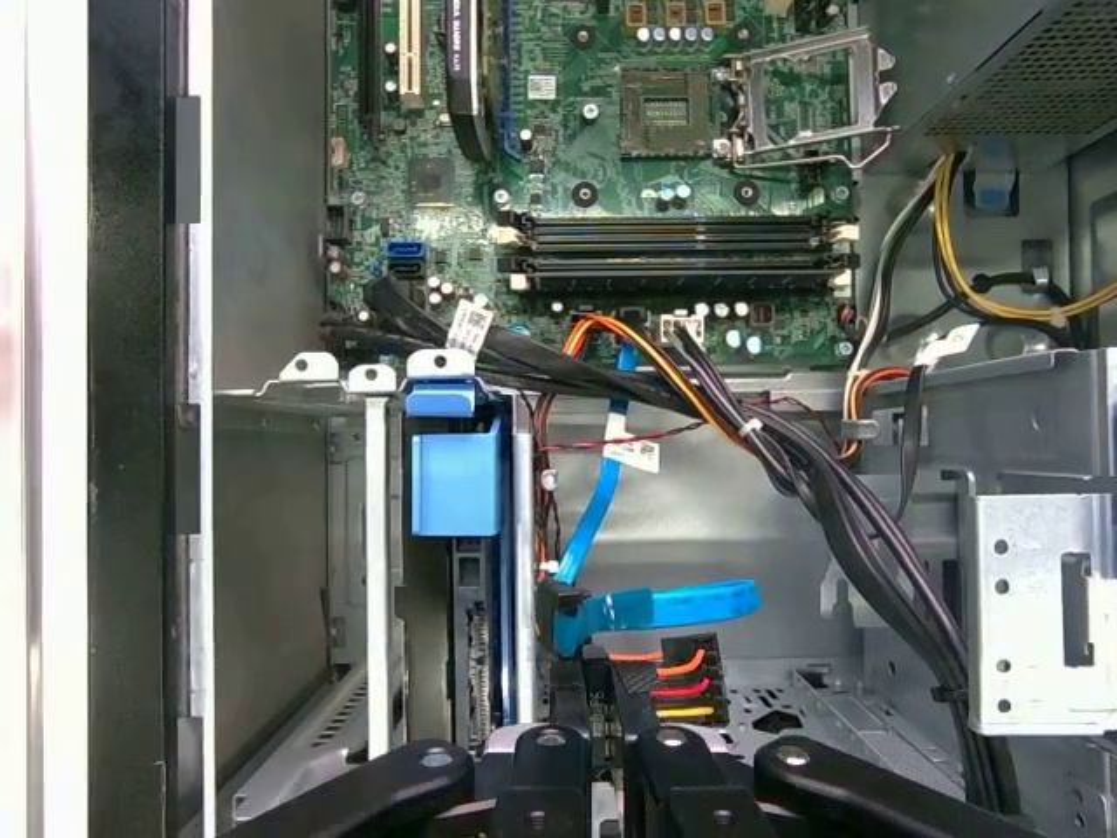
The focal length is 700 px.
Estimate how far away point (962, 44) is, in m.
0.245
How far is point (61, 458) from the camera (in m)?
0.339
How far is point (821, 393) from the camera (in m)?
0.323
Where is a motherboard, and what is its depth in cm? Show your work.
Location: (545, 161)
Edge pixels: (329, 172), (854, 186)
Span in the image = sqrt((854 - 329)**2 + (186 - 172)**2) = 525 px
Physical span ~ 24.3 cm
Depth = focal length * physical span / span in the image = 700 * 24.3 / 525 = 32.4 cm
